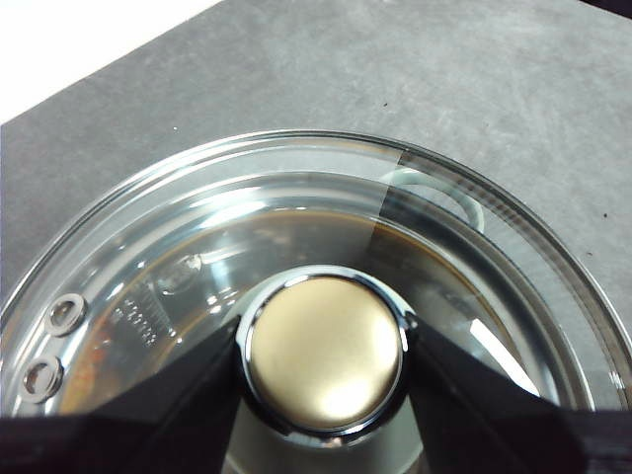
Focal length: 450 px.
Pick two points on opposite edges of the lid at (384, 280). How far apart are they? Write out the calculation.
Physical size ≈ 21.1 cm
Edges: (22, 280), (592, 280)
Size in the image = 592 - 22 = 570 px
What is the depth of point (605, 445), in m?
0.053
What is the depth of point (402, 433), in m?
0.121
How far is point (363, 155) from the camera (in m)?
0.206
